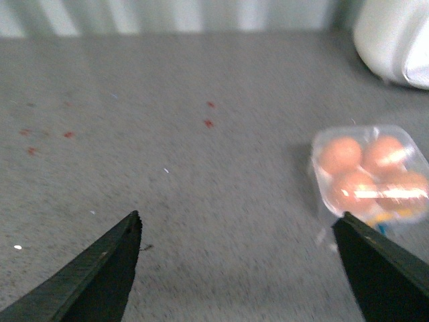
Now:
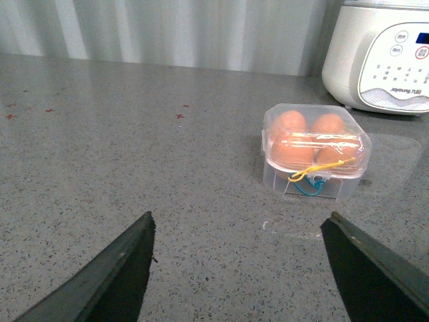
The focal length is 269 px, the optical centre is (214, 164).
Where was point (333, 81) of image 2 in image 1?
[371, 53]
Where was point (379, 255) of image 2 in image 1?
on the gripper
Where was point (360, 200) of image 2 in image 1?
[418, 229]
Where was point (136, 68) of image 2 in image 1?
[137, 42]
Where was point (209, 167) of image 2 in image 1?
[259, 202]
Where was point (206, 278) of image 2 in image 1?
out of view
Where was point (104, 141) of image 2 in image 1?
[142, 177]
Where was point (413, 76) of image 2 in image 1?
out of view
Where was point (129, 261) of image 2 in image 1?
on the gripper
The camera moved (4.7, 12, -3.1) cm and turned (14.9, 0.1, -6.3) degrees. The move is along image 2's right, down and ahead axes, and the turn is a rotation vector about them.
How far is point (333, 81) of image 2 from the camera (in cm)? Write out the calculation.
Same point in image 1: (371, 53)
Lens distortion: small
Without the rotation = (371, 53) rotated by (-14.9, -0.1, 6.3) degrees = (368, 145)
Disparity in y = 145 - 81 = 64 px
Pixels from centre = 145 - 164 = -19 px
Depth = (focal length × move down - pixels from centre × move ahead) / disparity = (269 × 12 - (-19) × (-3.1)) / 64 = (3228 - 58.9) / 64 = 3169.1 / 64 = 49.5 cm
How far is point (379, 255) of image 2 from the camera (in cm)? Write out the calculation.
Same point in image 1: it moves with the camera, so can't triangulate
Depth ≈ 7.5 cm
